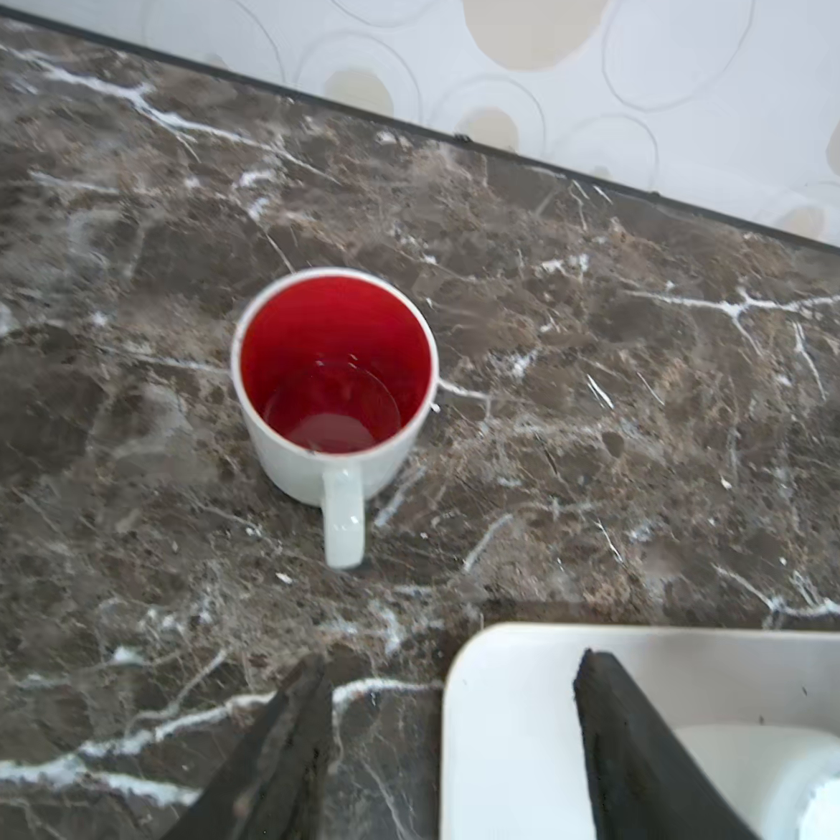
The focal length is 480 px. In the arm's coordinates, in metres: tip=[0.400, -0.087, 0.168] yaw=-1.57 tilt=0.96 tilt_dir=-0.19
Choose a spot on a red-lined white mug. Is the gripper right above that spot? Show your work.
Red-lined white mug: pixel (334, 381)
Going straight down, the gripper lands at: (365, 681)
Gap right in the picture ~ -0.030 m
Gap up in the picture ~ 0.137 m
Picture right, in the arm's axes = (cos(yaw), sin(yaw)) = (cos(-1.57), sin(-1.57)) = (0.001, -1.000)
Picture up, in the arm's axes = (-sin(yaw), cos(yaw)) = (1.000, 0.001)
Move = gap right * picture right + gap up * picture up = -0.030 * (0.001, -1.000) + 0.137 * (1.000, 0.001) = (0.137, 0.030) m
Goal = tip + move = (0.400, -0.087) + (0.137, 0.030) = (0.537, -0.057) m
Length of the move = sqrt(0.137**2 + 0.030**2) = 0.140 m
Lined up (within 0.02 m)? 0.140 >= 0.02, so no
